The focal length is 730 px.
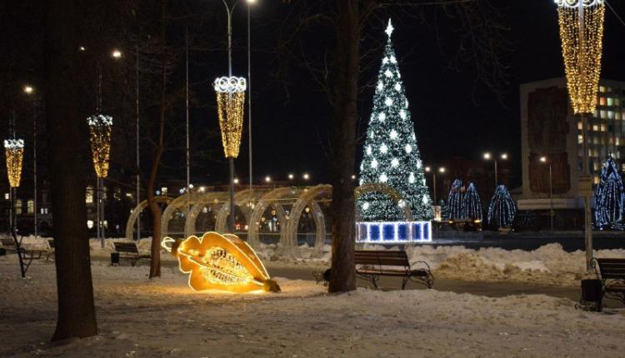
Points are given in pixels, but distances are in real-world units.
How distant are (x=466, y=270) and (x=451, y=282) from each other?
2496 millimetres

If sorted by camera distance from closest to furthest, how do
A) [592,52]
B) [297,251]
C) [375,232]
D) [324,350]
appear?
1. [324,350]
2. [592,52]
3. [297,251]
4. [375,232]

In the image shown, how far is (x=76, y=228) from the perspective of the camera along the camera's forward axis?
31.0ft

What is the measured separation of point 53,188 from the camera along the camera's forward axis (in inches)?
372

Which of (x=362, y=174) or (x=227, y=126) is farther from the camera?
(x=362, y=174)

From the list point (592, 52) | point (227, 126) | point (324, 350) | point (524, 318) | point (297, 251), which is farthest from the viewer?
point (297, 251)

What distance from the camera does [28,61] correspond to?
13.5 meters

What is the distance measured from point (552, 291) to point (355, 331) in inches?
343

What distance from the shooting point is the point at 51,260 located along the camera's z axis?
32.1 meters

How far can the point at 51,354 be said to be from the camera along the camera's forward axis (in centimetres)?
853

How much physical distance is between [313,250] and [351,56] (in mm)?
17823

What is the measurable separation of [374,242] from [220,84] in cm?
2042

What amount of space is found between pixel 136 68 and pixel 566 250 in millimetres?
27639

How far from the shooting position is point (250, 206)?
114ft

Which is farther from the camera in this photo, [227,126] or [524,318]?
[227,126]

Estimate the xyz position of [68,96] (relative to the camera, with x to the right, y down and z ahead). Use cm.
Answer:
(-322, -110, 962)

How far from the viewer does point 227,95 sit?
2566cm

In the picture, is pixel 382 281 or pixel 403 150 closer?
pixel 382 281

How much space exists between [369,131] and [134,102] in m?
29.4

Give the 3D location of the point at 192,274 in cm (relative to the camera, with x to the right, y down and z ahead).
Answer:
(-289, 231, 1761)

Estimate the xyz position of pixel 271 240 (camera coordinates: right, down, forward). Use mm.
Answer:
(-3114, 4623, 54969)

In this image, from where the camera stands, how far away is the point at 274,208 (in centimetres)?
3375

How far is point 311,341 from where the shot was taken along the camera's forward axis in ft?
30.3
